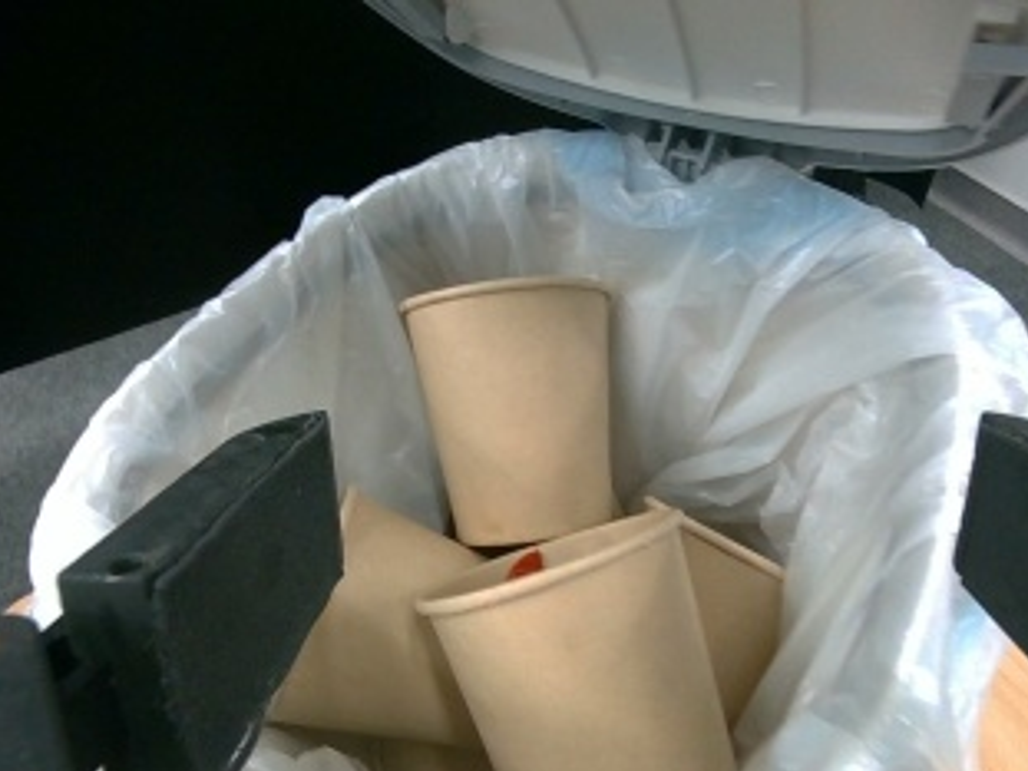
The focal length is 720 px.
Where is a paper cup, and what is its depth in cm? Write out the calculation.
Pixel: (507, 339)
Endpoints: (435, 429), (605, 387)
Span in pixels = √((605 - 435)² + (429 - 387)²) = 175 px
Physical span ≈ 5.8 cm
Distance from the camera = focal length × physical span / span in pixels = 720 × 5.8 / 175 = 23.9 cm
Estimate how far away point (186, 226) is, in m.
1.076
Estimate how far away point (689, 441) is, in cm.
26.6
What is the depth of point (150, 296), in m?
1.122
